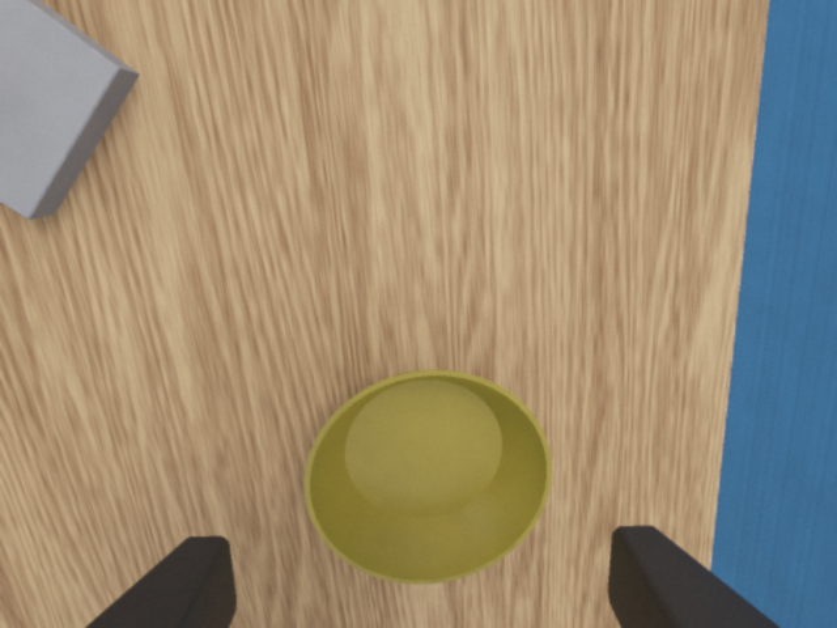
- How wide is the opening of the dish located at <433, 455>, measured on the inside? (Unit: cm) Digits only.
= 7.9
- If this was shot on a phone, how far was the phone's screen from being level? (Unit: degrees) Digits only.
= 18
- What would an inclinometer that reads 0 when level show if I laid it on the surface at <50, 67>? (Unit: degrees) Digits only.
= 0
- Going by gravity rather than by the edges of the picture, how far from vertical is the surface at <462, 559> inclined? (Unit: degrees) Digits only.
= 25
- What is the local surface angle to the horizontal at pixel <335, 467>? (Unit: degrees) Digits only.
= 59
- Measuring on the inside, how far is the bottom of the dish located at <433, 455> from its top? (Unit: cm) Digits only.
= 2.0
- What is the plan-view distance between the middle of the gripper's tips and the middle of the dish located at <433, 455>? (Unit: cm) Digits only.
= 4.2
